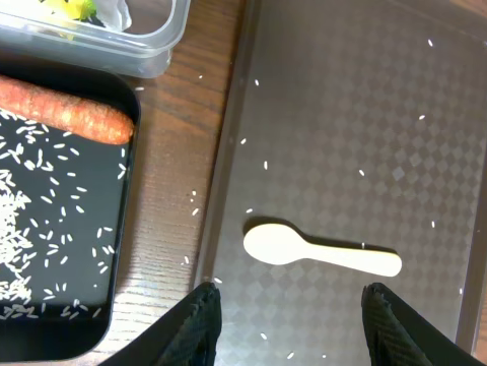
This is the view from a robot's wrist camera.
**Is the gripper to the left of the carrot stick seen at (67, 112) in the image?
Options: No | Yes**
No

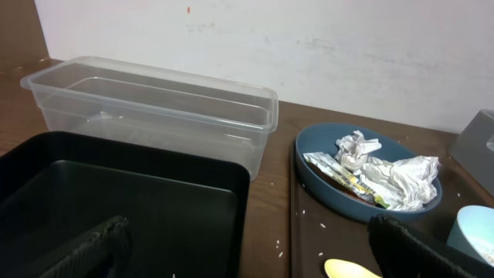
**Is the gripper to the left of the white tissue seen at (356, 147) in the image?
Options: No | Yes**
Yes

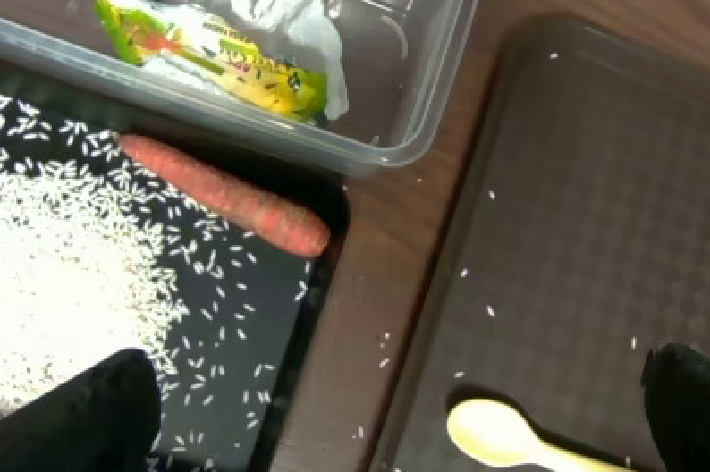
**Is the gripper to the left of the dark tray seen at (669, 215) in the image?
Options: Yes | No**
Yes

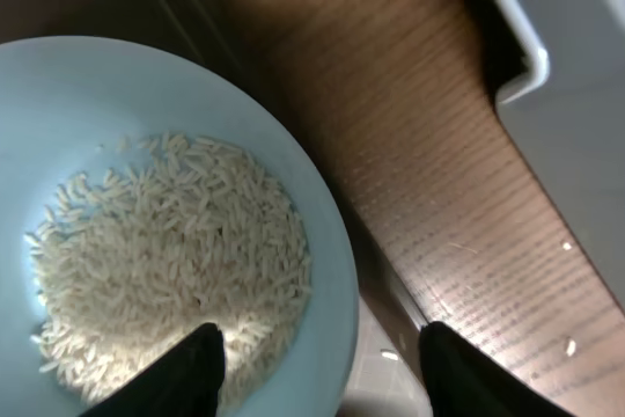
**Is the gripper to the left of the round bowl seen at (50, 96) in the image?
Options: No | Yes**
No

